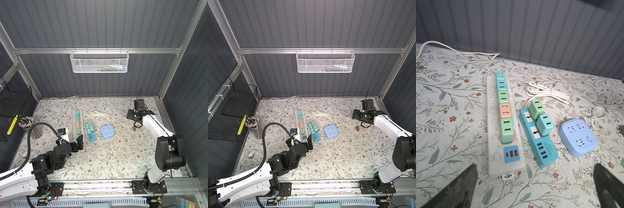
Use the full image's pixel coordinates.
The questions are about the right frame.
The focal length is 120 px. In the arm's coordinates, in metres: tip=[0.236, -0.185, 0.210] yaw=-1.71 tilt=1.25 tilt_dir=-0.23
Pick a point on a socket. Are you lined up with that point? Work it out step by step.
Socket: pixel (578, 137)
Going straight down, the gripper lands at: (509, 204)
Gap right in the image ~ 0.177 m
Gap up in the image ~ 0.143 m
Image right, in the arm's axes = (cos(yaw), sin(yaw)) = (cos(-1.71), sin(-1.71)) = (-0.139, -0.990)
Image up, in the arm's axes = (-sin(yaw), cos(yaw)) = (0.990, -0.139)
Move = gap right * image right + gap up * image up = 0.177 * (-0.139, -0.990) + 0.143 * (0.990, -0.139) = (0.117, -0.195) m
Goal = tip + move = (0.236, -0.185) + (0.117, -0.195) = (0.353, -0.380) m
Length of the move = sqrt(0.117**2 + (-0.195)**2) = 0.227 m
Lined up (within 0.02 m)? 0.227 >= 0.02, so no
